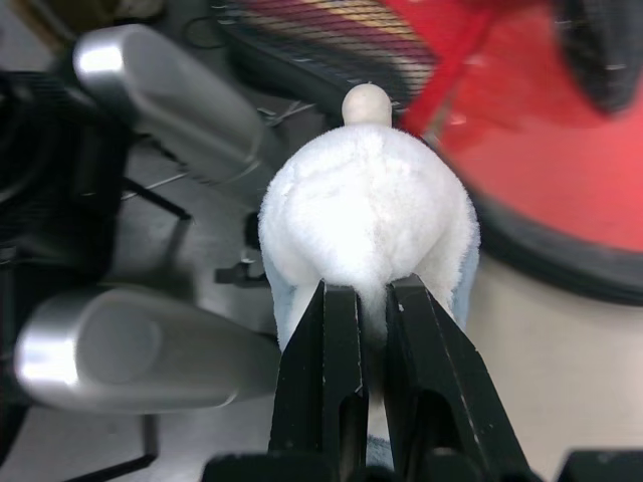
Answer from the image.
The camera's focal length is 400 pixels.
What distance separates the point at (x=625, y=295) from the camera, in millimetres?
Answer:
That's 159 millimetres.
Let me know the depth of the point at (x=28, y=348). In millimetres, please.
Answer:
I'd say 258 millimetres.
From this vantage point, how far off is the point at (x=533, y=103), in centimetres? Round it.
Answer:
Looks like 18 centimetres.
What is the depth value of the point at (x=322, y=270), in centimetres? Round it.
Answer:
Close to 9 centimetres.
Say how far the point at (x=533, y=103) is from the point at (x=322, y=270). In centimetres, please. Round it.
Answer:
Straight line: 15 centimetres.
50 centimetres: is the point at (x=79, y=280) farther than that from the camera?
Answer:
no
